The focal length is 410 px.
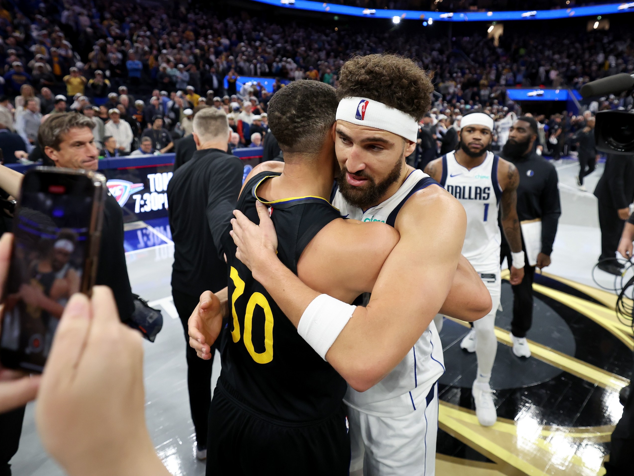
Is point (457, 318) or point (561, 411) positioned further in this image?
point (561, 411)

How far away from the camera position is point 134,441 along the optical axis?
57 cm

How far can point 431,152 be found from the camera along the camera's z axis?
1077 cm

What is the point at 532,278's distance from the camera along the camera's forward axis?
386 cm

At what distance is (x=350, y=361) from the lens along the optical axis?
125 centimetres

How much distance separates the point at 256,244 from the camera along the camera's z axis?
4.72 ft

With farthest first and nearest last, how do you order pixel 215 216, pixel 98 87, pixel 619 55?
pixel 619 55 → pixel 98 87 → pixel 215 216

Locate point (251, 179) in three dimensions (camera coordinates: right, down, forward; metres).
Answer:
(-0.28, -0.25, 1.79)

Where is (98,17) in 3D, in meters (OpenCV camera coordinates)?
(-8.26, -8.32, 15.76)

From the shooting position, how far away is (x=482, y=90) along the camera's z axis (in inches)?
957

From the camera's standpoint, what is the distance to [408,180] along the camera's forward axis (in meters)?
1.77

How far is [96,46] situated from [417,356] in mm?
14619

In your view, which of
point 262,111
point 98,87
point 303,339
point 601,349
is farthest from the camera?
point 262,111

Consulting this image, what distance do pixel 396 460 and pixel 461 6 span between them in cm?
3874

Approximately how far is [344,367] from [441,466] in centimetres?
196

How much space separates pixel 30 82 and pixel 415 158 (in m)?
10.4

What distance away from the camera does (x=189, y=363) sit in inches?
105

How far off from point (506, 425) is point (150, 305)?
3621mm

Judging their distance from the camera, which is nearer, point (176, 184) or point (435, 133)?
point (176, 184)

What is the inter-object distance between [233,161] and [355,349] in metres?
1.99

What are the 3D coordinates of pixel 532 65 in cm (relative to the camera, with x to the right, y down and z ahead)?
(1473, -1179, 2785)

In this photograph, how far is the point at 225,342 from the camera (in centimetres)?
183

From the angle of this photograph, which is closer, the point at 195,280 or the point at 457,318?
the point at 457,318
